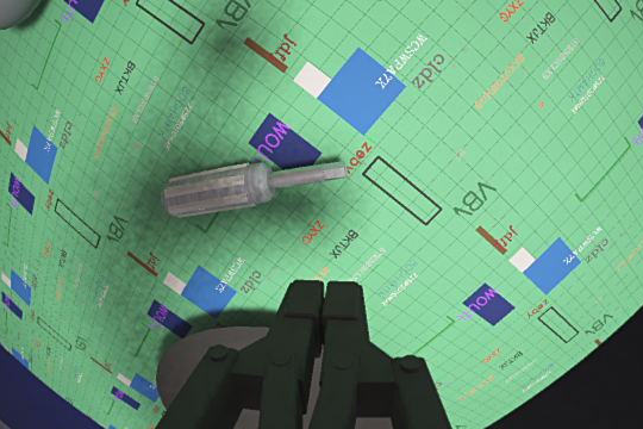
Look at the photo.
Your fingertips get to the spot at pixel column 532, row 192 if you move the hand 102 millimeters right, 10 millimeters up and 78 millimeters forward.
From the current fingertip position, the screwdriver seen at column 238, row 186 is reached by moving 45 millimeters left, 18 millimeters up and 59 millimeters forward.
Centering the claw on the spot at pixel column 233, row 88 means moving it 50 millimeters left and 61 millimeters up.
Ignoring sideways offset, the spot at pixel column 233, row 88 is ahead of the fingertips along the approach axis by 78 millimeters.
